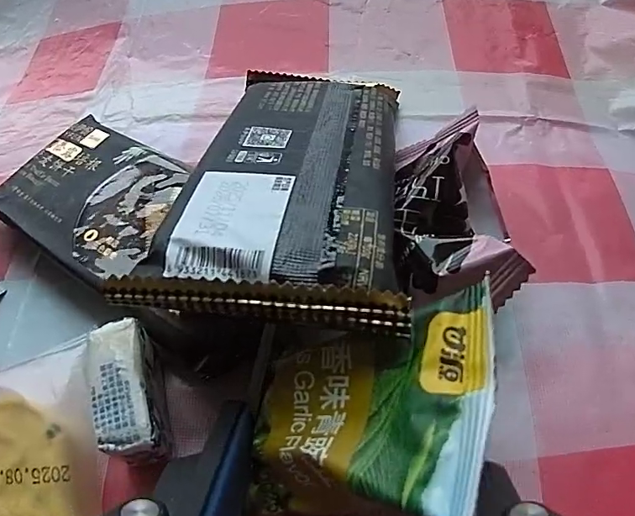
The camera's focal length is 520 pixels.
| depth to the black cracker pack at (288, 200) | 12.9 centimeters |
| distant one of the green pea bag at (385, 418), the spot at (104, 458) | the spot at (104, 458) |
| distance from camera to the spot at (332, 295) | 10.7 centimeters |
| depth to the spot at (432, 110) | 20.2 centimeters |
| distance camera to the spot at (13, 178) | 16.7 centimeters |
